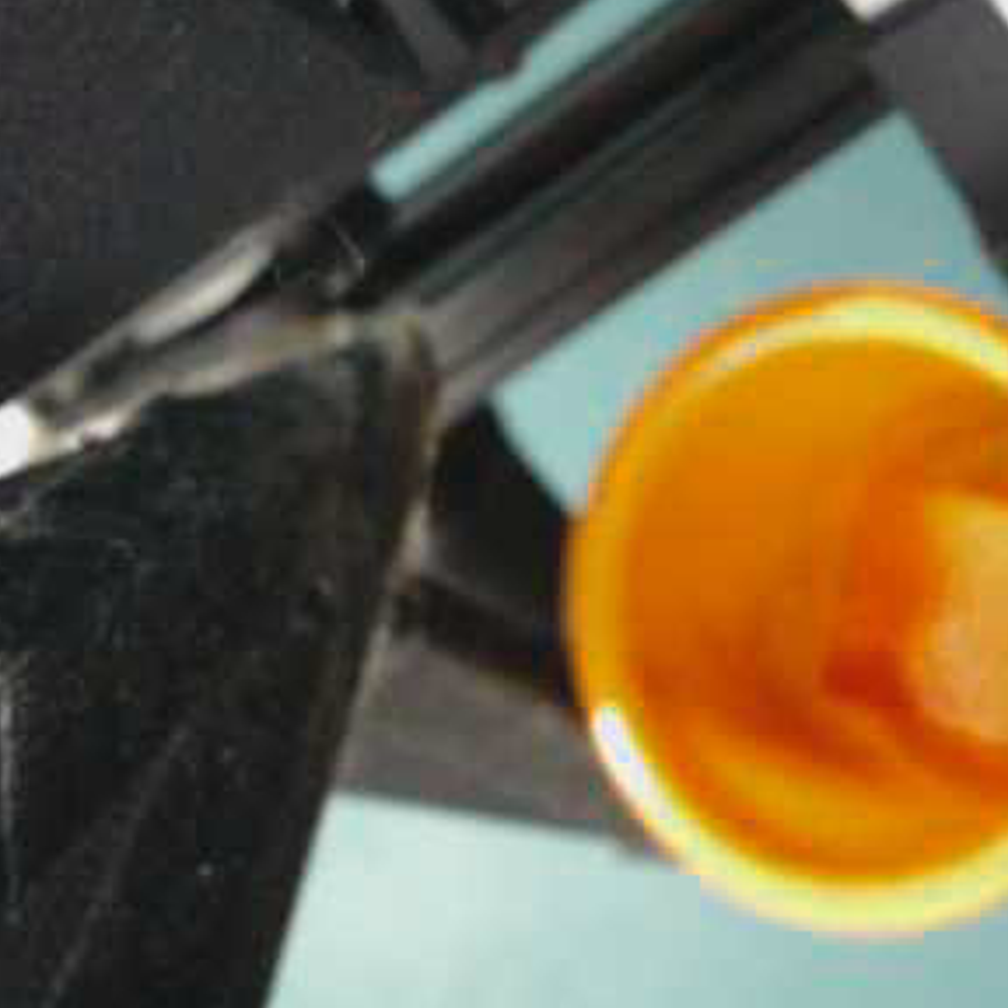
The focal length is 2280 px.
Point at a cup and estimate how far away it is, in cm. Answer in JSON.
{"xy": [810, 614], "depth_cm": 22.4}
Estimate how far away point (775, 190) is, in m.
0.192
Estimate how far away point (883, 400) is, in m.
0.214
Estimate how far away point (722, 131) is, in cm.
19.0
